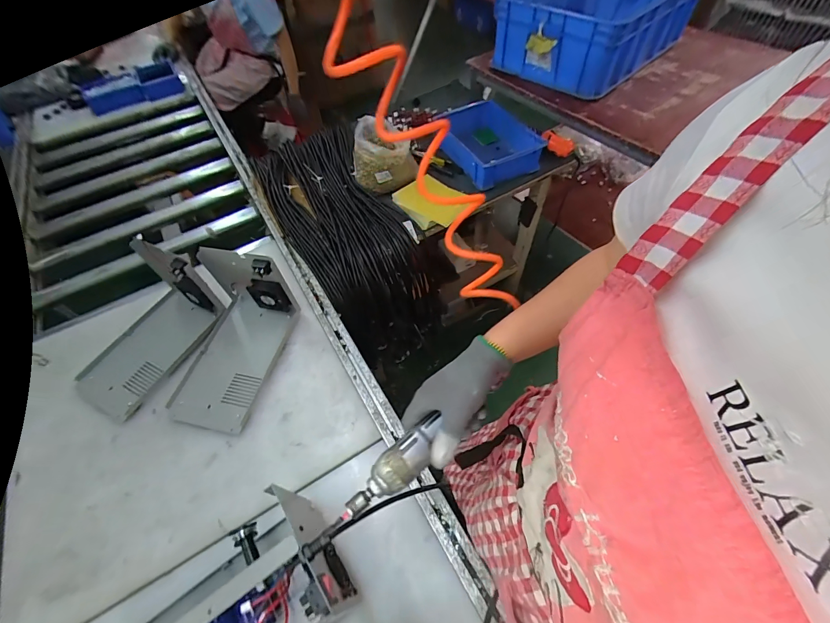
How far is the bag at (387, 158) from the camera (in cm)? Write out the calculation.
Edge pixels: (372, 115), (372, 192)
Actual size ≈ 21.1 cm
Size in the image = 192 - 115 = 77 px
Focal length ≈ 360 px
Distance = focal length * actual size / size in the image = 360 * 21.1 / 77 = 98.6 cm
